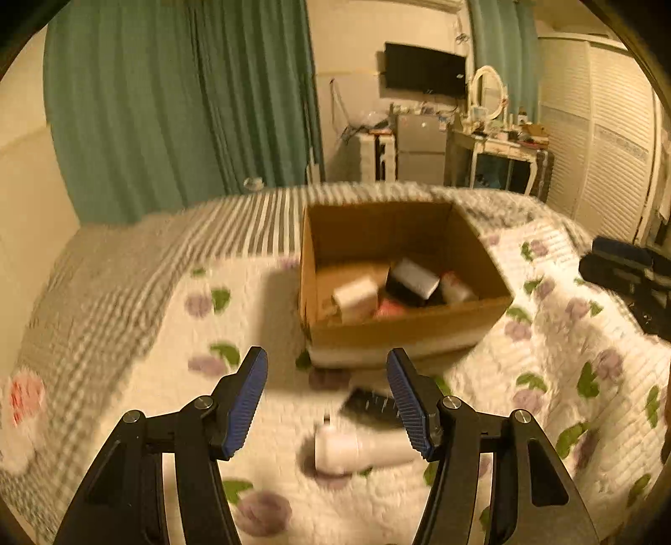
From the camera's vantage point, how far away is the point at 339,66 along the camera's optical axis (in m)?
1.469

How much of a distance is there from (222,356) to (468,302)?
299 millimetres

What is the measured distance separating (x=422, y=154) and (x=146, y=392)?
1996 mm

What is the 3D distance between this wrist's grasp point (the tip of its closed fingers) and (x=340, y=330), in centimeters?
8.0

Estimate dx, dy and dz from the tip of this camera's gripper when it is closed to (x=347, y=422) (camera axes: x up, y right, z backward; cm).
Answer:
(-10.5, 2.3, -10.9)

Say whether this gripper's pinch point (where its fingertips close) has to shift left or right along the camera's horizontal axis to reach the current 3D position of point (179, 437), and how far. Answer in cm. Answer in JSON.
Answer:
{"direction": "left", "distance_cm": 4.2}

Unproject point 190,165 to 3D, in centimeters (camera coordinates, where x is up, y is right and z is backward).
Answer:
(83.5, -92.3, -145.8)

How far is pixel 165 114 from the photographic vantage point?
107.1cm

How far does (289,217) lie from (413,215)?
0.791 feet

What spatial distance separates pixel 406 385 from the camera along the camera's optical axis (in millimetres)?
85

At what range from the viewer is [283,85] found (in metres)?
1.602

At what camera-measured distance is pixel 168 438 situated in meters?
0.059

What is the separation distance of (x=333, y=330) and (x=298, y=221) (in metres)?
0.309

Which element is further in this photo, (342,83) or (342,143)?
(342,143)

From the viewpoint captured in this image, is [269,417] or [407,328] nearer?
[407,328]

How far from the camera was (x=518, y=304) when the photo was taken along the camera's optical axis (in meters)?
0.313

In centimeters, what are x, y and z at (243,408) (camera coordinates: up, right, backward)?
(-4.3, -2.9, -8.0)

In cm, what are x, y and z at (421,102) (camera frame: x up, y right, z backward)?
(151.5, 79.7, -161.7)

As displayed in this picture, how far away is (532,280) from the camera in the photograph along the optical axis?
1.123 feet

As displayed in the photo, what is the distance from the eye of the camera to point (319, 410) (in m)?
0.250

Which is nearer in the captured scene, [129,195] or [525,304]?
[525,304]

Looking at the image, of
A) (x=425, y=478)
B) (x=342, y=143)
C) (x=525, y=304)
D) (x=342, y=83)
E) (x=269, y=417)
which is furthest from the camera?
(x=342, y=143)

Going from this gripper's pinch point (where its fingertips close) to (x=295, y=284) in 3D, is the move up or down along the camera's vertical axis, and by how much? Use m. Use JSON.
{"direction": "up", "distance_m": 0.038}

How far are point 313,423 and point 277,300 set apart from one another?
173 mm

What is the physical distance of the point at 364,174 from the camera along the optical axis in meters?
1.684

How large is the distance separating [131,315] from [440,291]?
42.2 cm

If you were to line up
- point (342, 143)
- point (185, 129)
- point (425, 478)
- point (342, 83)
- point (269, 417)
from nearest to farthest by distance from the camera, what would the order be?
1. point (425, 478)
2. point (269, 417)
3. point (185, 129)
4. point (342, 83)
5. point (342, 143)
